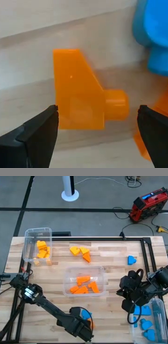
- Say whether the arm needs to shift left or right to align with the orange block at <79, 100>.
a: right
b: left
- b
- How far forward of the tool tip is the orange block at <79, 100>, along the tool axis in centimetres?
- 0.6 centimeters.
